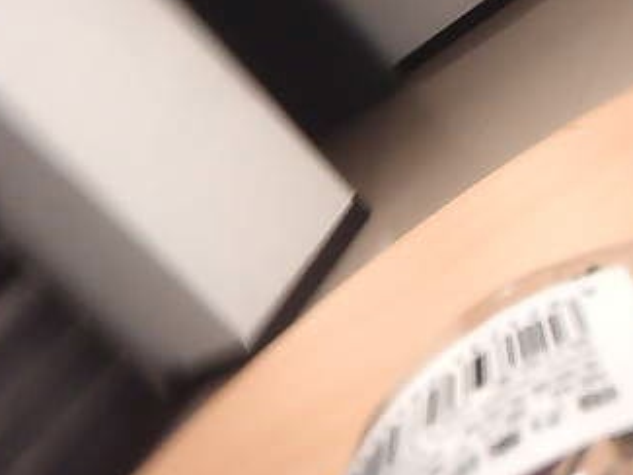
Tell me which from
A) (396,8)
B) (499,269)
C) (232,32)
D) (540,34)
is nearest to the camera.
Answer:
(499,269)

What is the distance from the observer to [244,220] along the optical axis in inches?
128.56

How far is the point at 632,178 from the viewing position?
0.493 metres

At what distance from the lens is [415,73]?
5086 millimetres

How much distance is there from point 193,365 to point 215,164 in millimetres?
735

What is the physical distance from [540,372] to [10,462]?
3.232 metres

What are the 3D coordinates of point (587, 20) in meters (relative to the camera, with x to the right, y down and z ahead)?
(1.136, -0.913, 3.592)

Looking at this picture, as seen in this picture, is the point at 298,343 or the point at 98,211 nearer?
the point at 298,343

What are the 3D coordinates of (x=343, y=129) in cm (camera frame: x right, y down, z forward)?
(16.8, -67.1, 545.0)

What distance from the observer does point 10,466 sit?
306.4 cm

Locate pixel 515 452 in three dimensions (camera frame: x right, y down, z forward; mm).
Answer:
(17, 18, 76)

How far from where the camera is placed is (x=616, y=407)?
0.246 feet

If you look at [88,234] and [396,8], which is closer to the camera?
[88,234]

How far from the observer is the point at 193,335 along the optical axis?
10.548 feet

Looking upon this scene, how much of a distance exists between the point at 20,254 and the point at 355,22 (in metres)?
2.440

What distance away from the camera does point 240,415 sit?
0.673 m

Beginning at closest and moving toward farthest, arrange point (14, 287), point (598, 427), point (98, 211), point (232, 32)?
point (598, 427), point (98, 211), point (14, 287), point (232, 32)

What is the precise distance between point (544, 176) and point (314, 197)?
2894 mm

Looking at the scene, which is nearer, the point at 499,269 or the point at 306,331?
the point at 499,269

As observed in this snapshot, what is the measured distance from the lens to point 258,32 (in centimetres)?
524.3

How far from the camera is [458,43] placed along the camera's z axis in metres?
4.844

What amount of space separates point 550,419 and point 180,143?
126.32 inches

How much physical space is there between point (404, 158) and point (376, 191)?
8.78 inches
